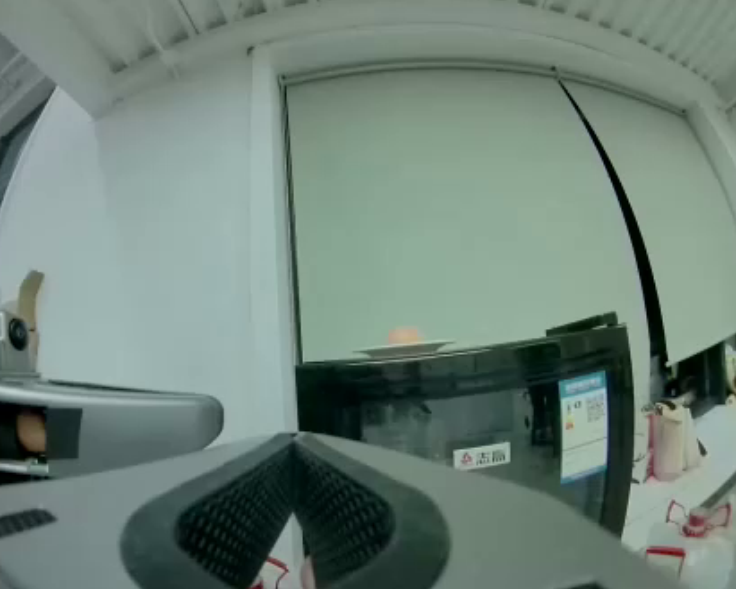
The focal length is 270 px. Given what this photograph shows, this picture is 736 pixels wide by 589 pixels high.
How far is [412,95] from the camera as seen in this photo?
127.9 centimetres

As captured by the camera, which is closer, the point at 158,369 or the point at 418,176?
the point at 158,369

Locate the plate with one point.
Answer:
(405, 351)

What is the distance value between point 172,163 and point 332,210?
78.6 cm

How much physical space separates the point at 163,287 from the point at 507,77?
2.18 meters

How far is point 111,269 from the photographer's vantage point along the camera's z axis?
2.782ft

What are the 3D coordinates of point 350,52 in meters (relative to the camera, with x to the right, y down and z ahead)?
(-0.017, -1.320, 1.207)

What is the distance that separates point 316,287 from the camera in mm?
1059

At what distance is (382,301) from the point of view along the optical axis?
107.3cm

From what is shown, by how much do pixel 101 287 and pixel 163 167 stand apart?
64.6cm

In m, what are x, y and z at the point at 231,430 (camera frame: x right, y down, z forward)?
(-0.442, 0.476, 0.785)

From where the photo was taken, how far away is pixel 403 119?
124.3 centimetres

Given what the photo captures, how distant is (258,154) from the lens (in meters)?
0.95

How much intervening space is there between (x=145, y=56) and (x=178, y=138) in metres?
0.82

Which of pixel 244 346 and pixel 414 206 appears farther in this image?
pixel 414 206

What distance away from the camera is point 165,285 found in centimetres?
85.6

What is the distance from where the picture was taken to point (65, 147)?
3.130 ft

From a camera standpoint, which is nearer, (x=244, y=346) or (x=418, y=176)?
(x=244, y=346)
